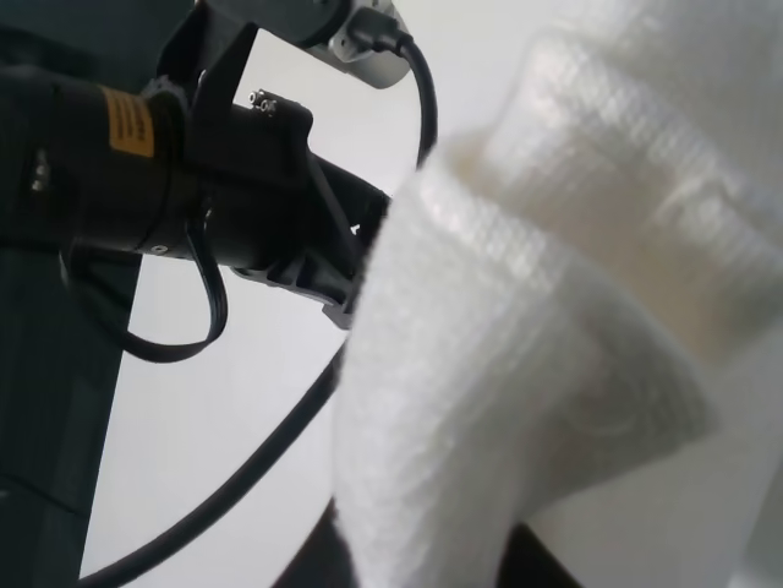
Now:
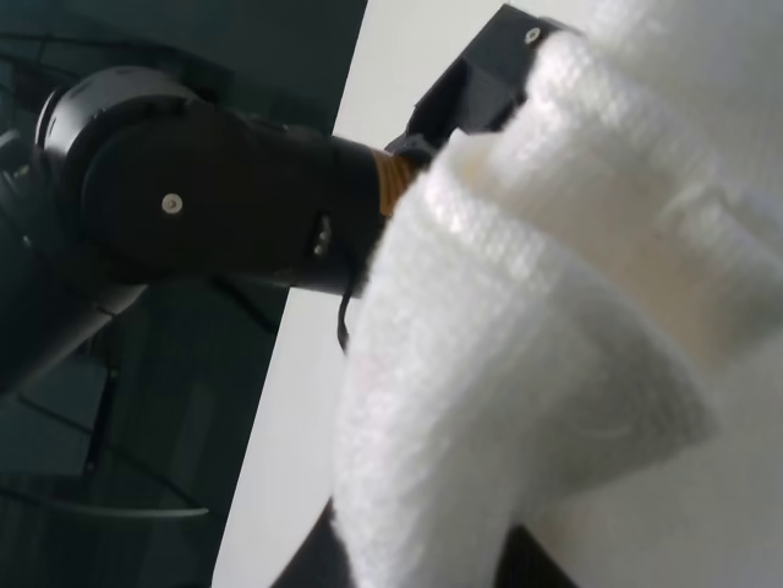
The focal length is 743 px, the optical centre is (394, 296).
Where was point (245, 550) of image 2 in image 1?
[107, 550]
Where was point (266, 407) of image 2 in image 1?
[120, 399]
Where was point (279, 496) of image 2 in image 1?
[138, 490]
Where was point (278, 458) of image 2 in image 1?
[135, 451]
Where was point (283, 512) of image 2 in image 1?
[142, 506]
